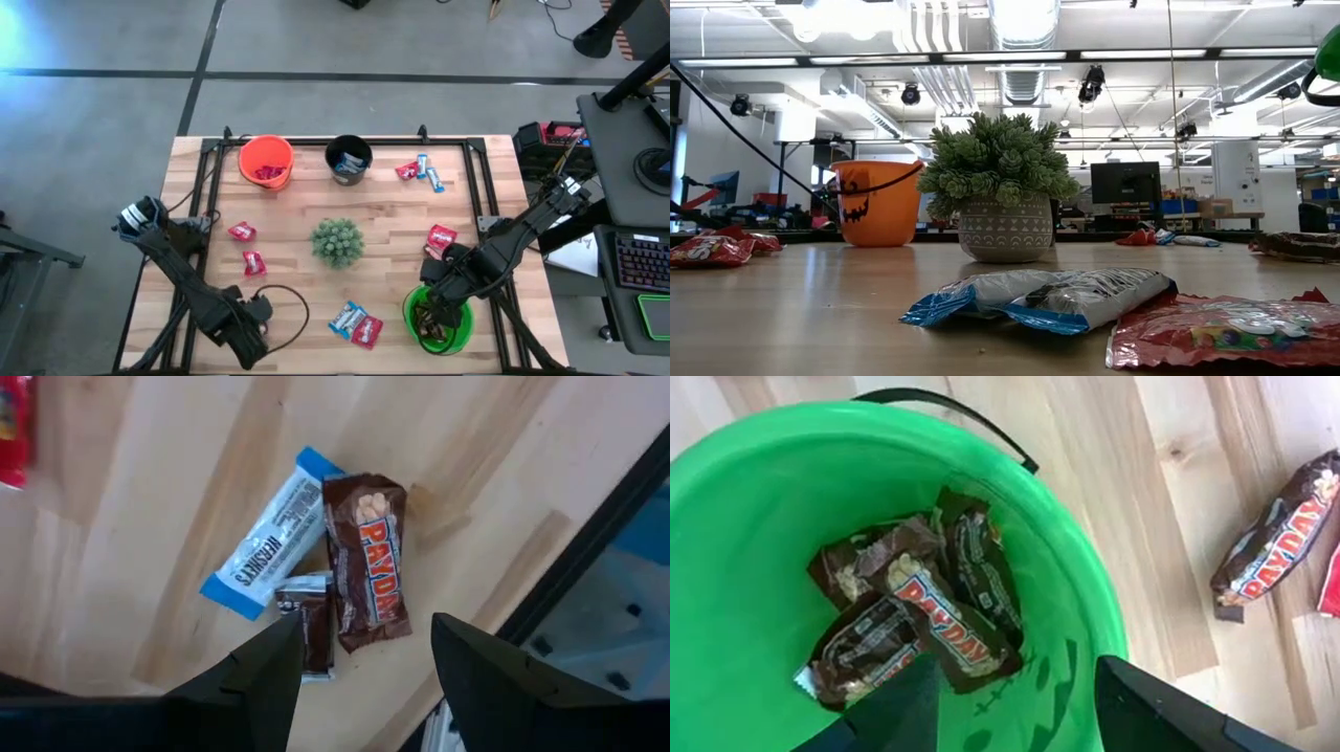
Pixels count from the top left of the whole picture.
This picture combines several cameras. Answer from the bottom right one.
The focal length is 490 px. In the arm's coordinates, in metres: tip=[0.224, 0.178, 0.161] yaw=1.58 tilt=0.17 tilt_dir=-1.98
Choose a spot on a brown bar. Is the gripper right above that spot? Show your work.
Brown bar: pixel (1278, 529)
Where the gripper would land: (1050, 547)
Offset right in the picture ≈ 0.109 m
Offset up in the picture ≈ 0.015 m
Picture right, in the arm's axes = (cos(yaw), sin(yaw)) = (cos(1.58), sin(1.58)) = (-0.009, 1.000)
Picture up, in the arm's axes = (-sin(yaw), cos(yaw)) = (-1.000, -0.009)
Move = offset right * picture right + offset up * picture up = 0.109 * (-0.009, 1.000) + 0.015 * (-1.000, -0.009) = (-0.016, 0.109) m
New position = tip + move = (0.224, 0.178) + (-0.016, 0.109) = (0.208, 0.287) m
Distance to move = sqrt((-0.016)^2 + 0.109^2) = 0.110 m
Lined up (within 0.02 m)? 0.110 >= 0.02, so no
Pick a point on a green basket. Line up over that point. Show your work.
Green basket: pixel (703, 589)
Where the gripper would land: (1050, 547)
Offset right in the picture ≈ -0.125 m
Offset up in the picture ≈ 0.002 m
Picture right, in the arm's axes = (cos(yaw), sin(yaw)) = (cos(1.58), sin(1.58)) = (-0.009, 1.000)
Picture up, in the arm's axes = (-sin(yaw), cos(yaw)) = (-1.000, -0.009)
Move = offset right * picture right + offset up * picture up = -0.125 * (-0.009, 1.000) + 0.002 * (-1.000, -0.009) = (-0.001, -0.125) m
New position = tip + move = (0.224, 0.178) + (-0.001, -0.125) = (0.223, 0.053) m
Distance to move = sqrt((-0.001)^2 + (-0.125)^2) = 0.125 m
Lined up already (within 0.02 m)? 0.125 >= 0.02, so no
